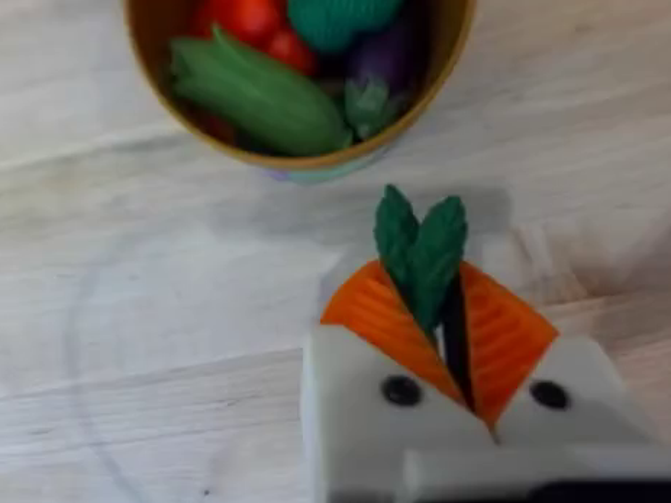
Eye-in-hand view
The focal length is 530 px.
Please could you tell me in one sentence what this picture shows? The picture shows a white and orange gripper holding a green leafy piece near a round container of colourful toy-like vegetables on a light wooden surface.
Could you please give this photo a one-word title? Vegetables
Can you tell how far the spot at (619, 361) is from the camera in cm? No need to be exact. Don't use digits. thirty centimetres
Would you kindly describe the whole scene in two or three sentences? A white gripper with orange ridged finger pads holds a green, leaf-shaped object above a pale wood-grained surface. Beyond it is a round container with a yellowish-brown rim, filled with what look like toy vegetables, including red, green and dark purple pieces. A faint circular outline is also visible on the surface to the left.
What's the camera depth reading for the bucket at pixel (160, 81) in cm? No need to be exact. Don't use digits. twenty-two centimetres
